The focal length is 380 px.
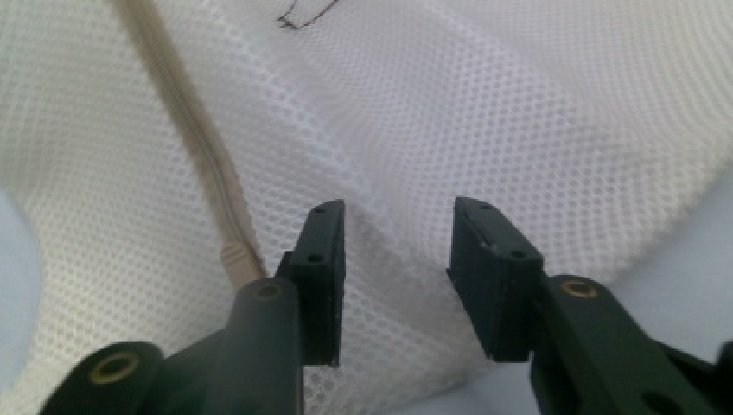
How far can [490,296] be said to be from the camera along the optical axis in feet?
0.256

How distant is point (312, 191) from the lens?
121mm

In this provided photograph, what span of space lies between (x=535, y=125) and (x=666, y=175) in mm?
51

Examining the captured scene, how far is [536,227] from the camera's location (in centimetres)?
13.7

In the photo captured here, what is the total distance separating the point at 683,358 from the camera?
0.204 feet

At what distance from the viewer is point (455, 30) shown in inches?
7.48

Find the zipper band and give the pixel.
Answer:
[213,168]

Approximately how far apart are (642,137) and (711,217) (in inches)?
1.49

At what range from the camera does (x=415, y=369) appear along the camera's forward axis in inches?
3.94

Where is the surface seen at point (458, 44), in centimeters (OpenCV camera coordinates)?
(4.6, -8.1, 18.6)

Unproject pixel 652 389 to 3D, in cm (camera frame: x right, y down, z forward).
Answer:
(3.7, 2.4, 4.8)

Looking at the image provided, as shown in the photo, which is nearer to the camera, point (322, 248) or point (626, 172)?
point (322, 248)

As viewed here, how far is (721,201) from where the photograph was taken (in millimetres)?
141

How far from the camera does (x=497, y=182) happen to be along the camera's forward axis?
0.156m

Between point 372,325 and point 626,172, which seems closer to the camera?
point 372,325

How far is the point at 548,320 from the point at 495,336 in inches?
0.51

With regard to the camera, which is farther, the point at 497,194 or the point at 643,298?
the point at 497,194
